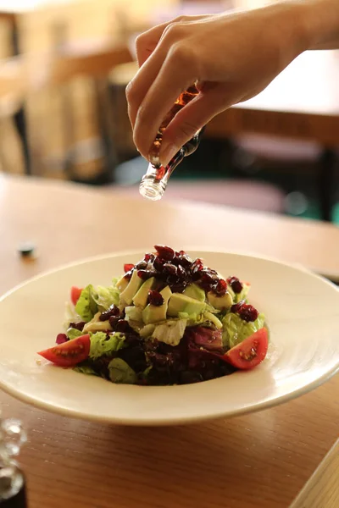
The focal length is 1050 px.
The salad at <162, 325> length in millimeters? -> 192
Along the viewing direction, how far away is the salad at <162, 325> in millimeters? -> 875
